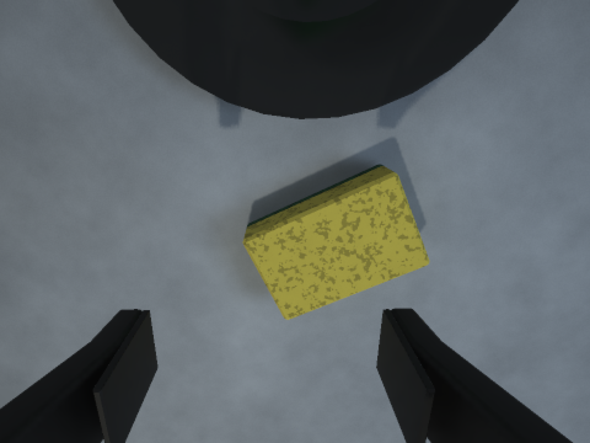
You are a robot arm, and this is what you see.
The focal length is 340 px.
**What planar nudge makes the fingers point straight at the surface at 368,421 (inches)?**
right: 3.3; down: 7.2

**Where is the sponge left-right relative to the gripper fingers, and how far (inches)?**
right: 1.6

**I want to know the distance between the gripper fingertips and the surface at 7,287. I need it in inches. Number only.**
9.6

